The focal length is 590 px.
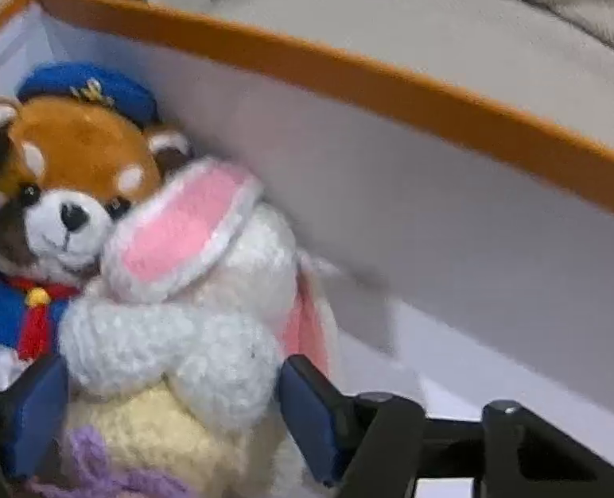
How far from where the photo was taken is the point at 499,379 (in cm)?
18.9

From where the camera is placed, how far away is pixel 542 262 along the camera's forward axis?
5.37 inches

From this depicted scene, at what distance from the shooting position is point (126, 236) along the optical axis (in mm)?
148

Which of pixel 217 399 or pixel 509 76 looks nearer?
pixel 217 399

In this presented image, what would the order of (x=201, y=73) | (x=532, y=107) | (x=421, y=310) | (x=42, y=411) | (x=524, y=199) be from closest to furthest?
(x=42, y=411)
(x=524, y=199)
(x=201, y=73)
(x=421, y=310)
(x=532, y=107)

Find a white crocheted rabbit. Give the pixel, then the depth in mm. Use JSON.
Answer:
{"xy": [187, 328], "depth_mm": 136}

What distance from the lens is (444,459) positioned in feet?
0.296

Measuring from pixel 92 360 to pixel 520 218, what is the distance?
0.339 feet

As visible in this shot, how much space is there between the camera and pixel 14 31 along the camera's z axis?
0.182 meters

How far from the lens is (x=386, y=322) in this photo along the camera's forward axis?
206 mm

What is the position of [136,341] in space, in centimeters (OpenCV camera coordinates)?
(-3.9, 2.2, 13.3)

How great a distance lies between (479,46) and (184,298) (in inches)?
7.92

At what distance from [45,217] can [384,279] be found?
0.110 metres

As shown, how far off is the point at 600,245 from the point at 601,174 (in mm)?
22

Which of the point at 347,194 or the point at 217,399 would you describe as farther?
the point at 347,194

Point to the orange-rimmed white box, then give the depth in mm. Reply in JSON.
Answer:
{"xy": [425, 106], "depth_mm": 118}

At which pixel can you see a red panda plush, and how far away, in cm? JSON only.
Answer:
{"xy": [68, 201], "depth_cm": 15.5}

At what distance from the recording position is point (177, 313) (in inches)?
5.57

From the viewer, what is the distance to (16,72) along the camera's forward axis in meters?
0.191

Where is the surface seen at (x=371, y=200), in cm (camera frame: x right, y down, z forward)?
(1.8, -1.3, 16.1)
